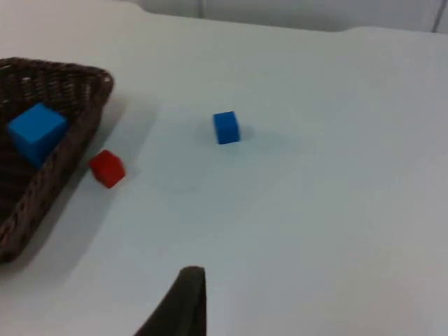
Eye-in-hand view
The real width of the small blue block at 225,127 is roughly 1.2in.
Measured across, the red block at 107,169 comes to 1.5in.
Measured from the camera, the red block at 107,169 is 19.6in away.
